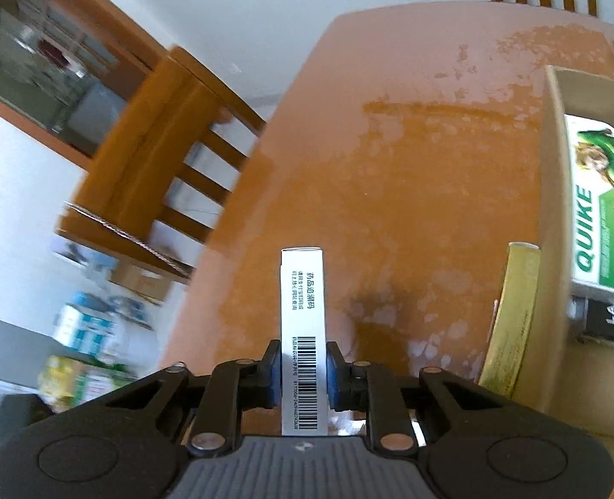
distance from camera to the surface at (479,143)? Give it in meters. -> 0.247 m.
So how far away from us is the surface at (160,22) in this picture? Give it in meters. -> 1.328 m.
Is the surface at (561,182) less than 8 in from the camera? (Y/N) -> Y.
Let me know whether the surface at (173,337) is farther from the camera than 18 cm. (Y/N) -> Y.
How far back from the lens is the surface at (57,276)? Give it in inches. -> 48.6 in.
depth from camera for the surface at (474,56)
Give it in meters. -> 0.295 m.
